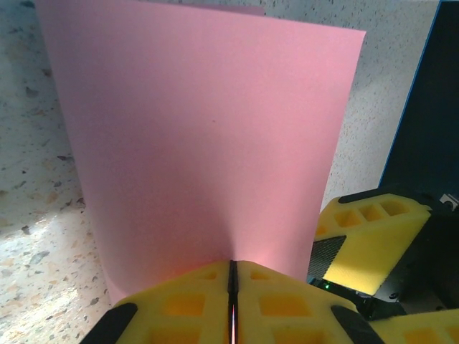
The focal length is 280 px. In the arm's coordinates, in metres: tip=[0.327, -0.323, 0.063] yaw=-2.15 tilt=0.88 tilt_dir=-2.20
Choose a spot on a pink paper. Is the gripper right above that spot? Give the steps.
Pink paper: pixel (203, 114)
Spot straight below the gripper: (191, 245)
Offset right in the picture ≈ 0.011 m
Offset up in the picture ≈ 0.048 m
Picture right, in the arm's axes = (cos(yaw), sin(yaw)) = (cos(-2.15), sin(-2.15)) = (-0.547, -0.837)
Picture up, in the arm's axes = (-sin(yaw), cos(yaw)) = (0.837, -0.547)
Move = offset right × picture right + offset up × picture up = 0.011 × (-0.547, -0.837) + 0.048 × (0.837, -0.547) = (0.034, -0.035) m
New position = tip + move = (0.327, -0.323) + (0.034, -0.035) = (0.361, -0.358) m
Length of the move = √(0.034² + (-0.035)²) = 0.049 m
Lined up (within 0.02 m)? 0.049 ≥ 0.02, so no
